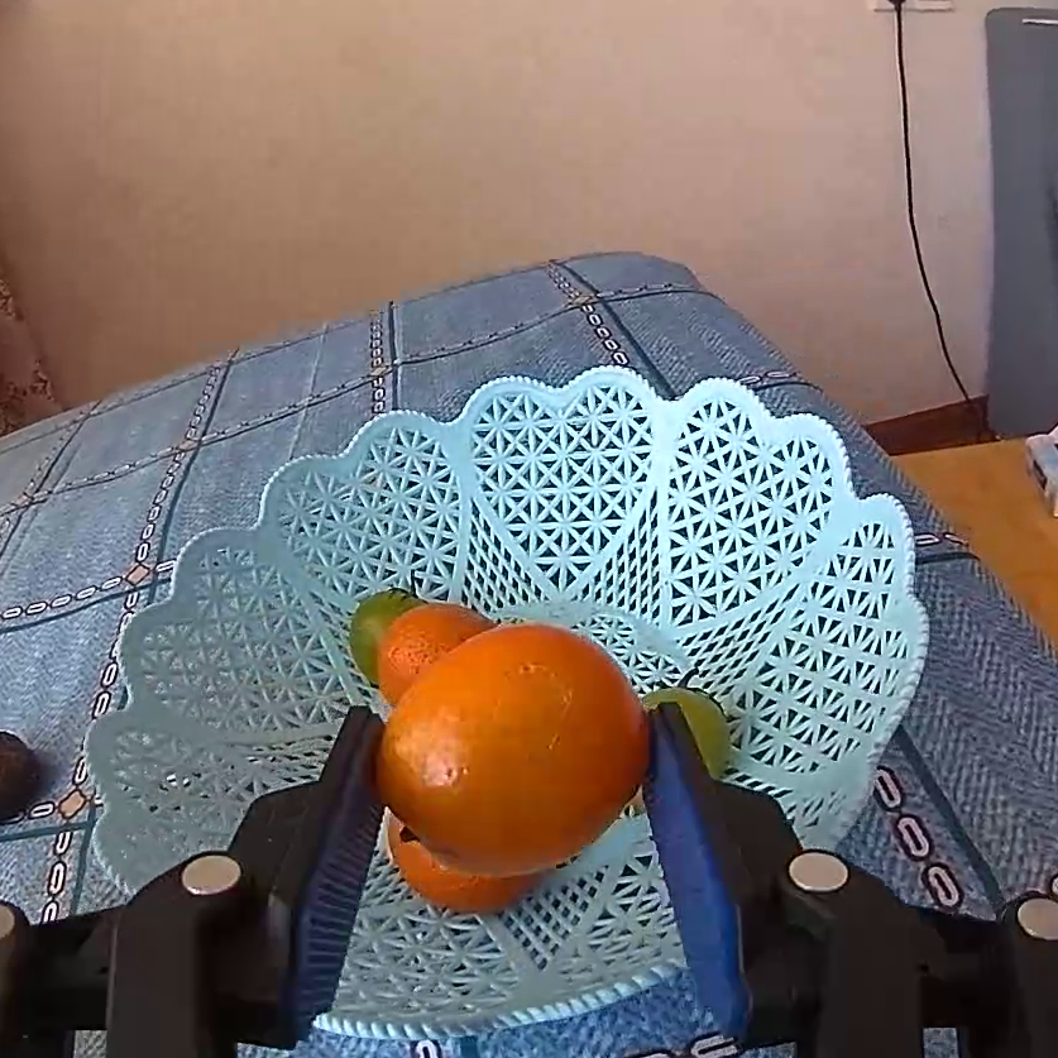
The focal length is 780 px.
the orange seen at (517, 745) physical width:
1.5 inches
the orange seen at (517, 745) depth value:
4.1 inches
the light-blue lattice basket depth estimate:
9.4 inches
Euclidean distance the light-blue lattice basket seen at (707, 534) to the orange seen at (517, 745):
5.9 inches
